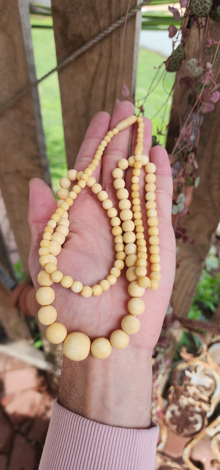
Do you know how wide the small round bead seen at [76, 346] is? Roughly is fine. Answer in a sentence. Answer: The physical width of the small round bead seen at [76, 346] comes out to 18mm.
